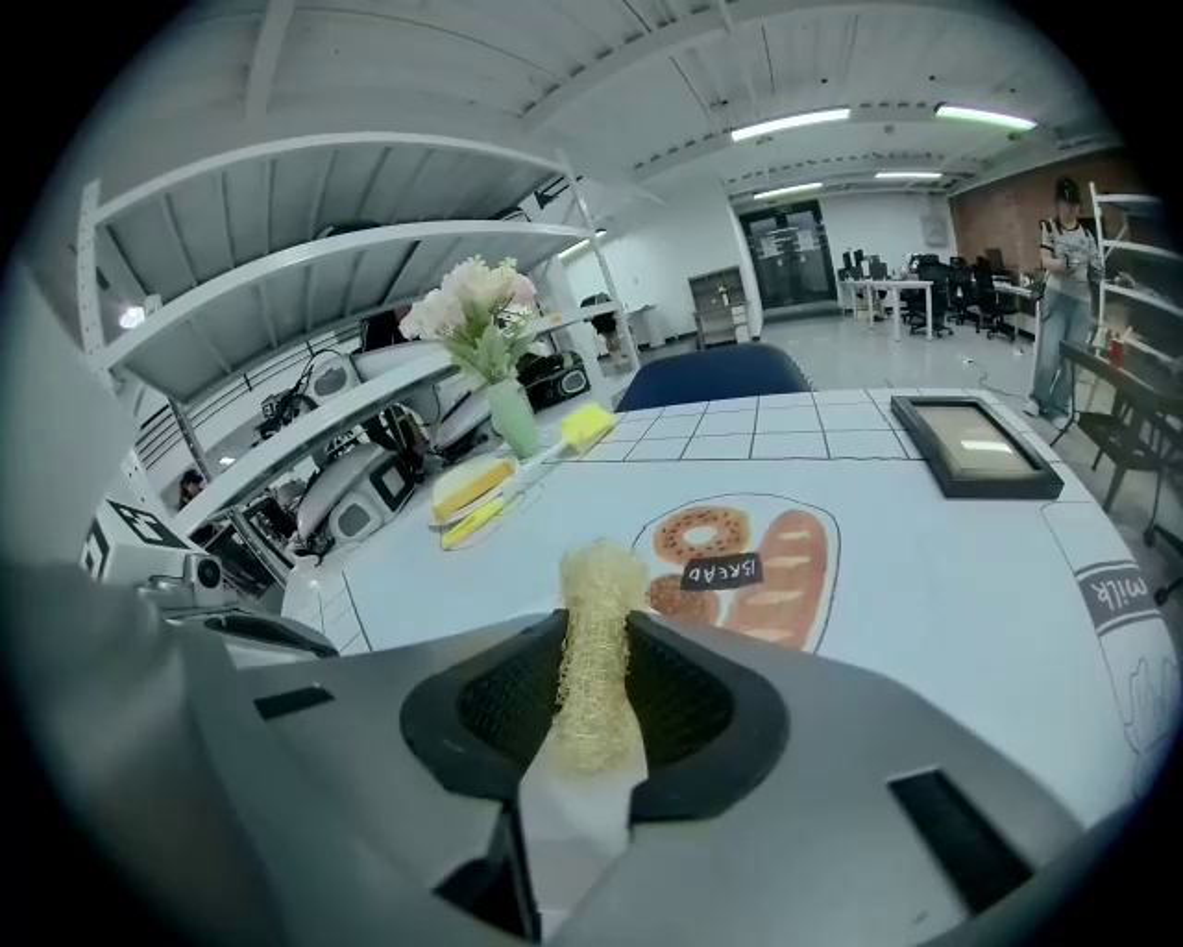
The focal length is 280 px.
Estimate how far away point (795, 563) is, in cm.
13.7
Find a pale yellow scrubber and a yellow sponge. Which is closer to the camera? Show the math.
Pale yellow scrubber: at (605, 579), depth ≈ 10.5 cm
Yellow sponge: at (474, 478), depth ≈ 33.8 cm
Compare the depths: 10.5 < 33.8
Answer: pale yellow scrubber
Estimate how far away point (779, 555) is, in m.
0.145
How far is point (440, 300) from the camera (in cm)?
28.7
